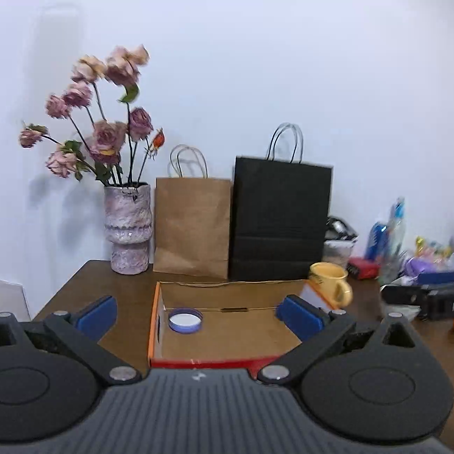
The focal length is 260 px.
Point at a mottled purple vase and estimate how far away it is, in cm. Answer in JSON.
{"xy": [128, 224], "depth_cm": 64.7}
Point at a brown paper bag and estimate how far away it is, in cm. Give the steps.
Pixel: (192, 209)
Endpoints: (189, 274), (195, 148)
Span in the image = sqrt((195 - 189)^2 + (274 - 148)^2) = 126 px
True span: about 35.5 cm
Depth = focal length * true span / span in the image = 260 * 35.5 / 126 = 73.3 cm
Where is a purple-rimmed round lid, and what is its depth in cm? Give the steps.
Pixel: (184, 320)
Endpoints: (168, 320), (201, 320)
Span in the image = 201 - 168 = 33 px
True span: about 6.4 cm
Depth = focal length * true span / span in the image = 260 * 6.4 / 33 = 50.4 cm
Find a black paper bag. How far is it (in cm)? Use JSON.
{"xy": [280, 199], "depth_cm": 63.7}
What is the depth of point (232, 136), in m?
0.699
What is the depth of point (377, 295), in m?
0.600
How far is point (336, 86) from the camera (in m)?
0.641
